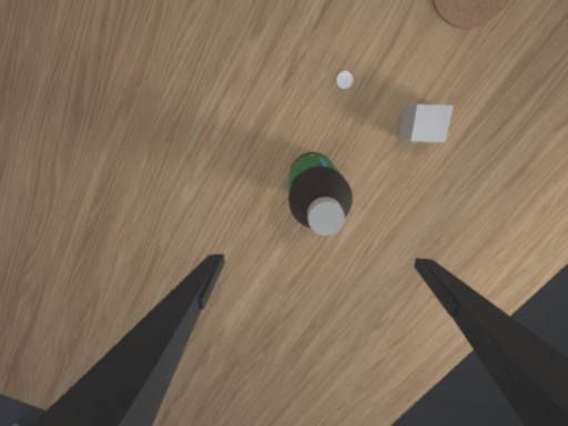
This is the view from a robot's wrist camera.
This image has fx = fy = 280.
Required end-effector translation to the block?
Right 13.8 centimeters / up 4.0 centimeters / forward 24.2 centimeters
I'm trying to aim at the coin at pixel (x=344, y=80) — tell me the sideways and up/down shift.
Right 4.9 centimeters / up 8.7 centimeters
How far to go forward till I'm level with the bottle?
14.3 centimeters
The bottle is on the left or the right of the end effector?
Right
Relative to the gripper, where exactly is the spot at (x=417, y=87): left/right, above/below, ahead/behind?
Right 13.9 centimeters / up 7.9 centimeters / forward 28.3 centimeters
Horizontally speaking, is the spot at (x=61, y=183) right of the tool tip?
No
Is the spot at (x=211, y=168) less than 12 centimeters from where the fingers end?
No
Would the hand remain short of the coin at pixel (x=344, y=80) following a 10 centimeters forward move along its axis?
Yes
